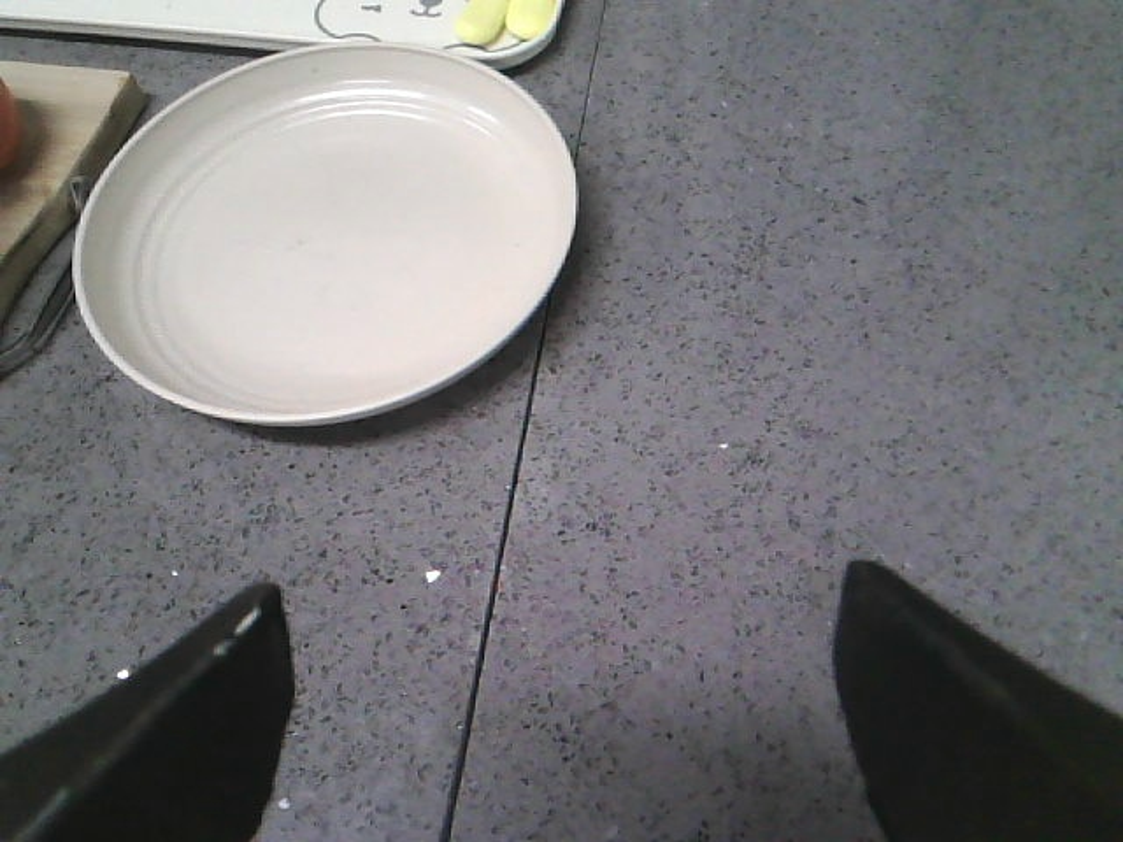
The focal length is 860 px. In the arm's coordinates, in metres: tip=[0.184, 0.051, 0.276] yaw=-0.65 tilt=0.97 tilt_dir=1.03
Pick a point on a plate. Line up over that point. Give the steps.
Plate: pixel (323, 228)
Going straight down, the gripper lands at: (660, 817)
Gap right in the picture ~ -0.119 m
Gap up in the picture ~ 0.230 m
Picture right, in the arm's axes = (cos(yaw), sin(yaw)) = (cos(-0.65), sin(-0.65)) = (0.796, -0.605)
Picture up, in the arm's axes = (-sin(yaw), cos(yaw)) = (0.605, 0.796)
Move = gap right * picture right + gap up * picture up = -0.119 * (0.796, -0.605) + 0.230 * (0.605, 0.796) = (0.044, 0.255) m
Goal = tip + move = (0.184, 0.051) + (0.044, 0.255) = (0.228, 0.306) m
Distance to move = sqrt(0.044**2 + 0.255**2) = 0.259 m
Lined up before the move (within 0.02 m)? 0.259 >= 0.02, so no
